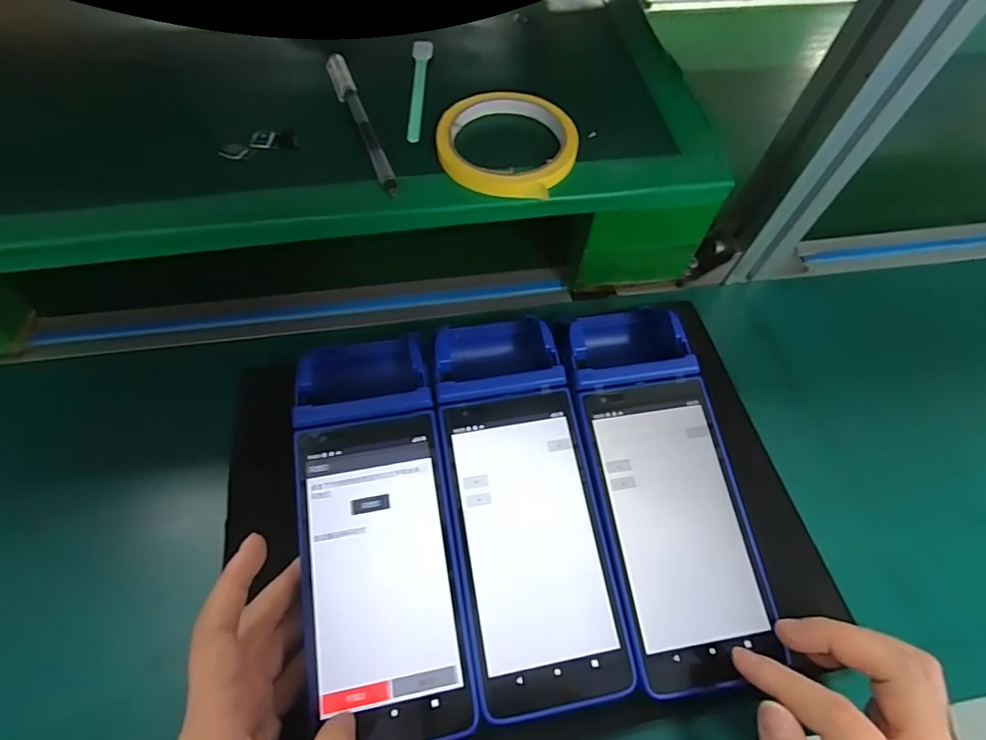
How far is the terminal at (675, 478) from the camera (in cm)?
29.5
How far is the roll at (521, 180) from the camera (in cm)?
31.1
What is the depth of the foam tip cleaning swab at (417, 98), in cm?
34.5
